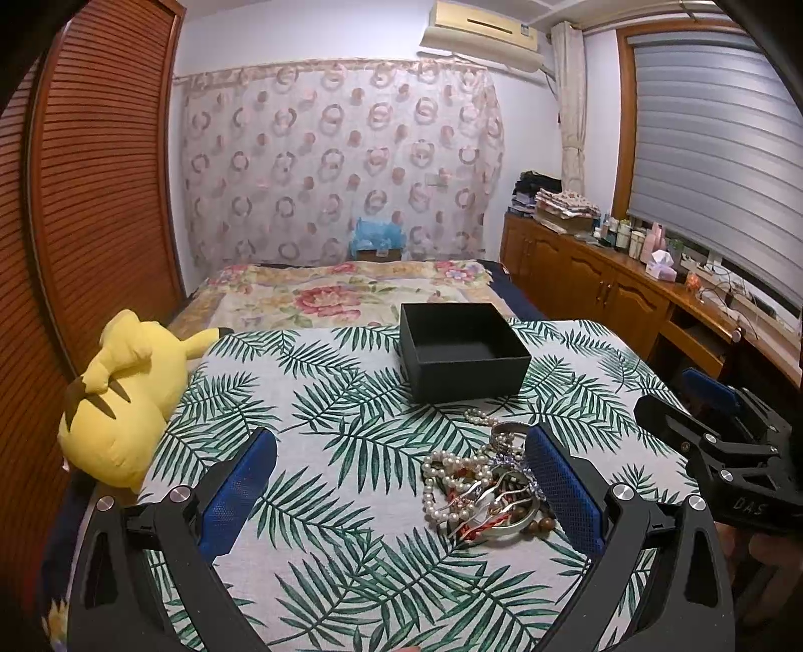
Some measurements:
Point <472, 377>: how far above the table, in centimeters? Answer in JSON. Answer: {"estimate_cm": 3.4}
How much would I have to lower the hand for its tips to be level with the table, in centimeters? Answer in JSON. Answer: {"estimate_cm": 13.7}
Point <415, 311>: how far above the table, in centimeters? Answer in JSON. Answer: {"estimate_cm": 4.7}
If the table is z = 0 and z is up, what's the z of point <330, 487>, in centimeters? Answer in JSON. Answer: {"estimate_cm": 0.0}
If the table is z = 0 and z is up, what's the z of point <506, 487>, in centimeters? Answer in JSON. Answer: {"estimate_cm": 1.8}
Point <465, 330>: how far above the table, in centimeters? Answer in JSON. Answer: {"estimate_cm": 1.9}
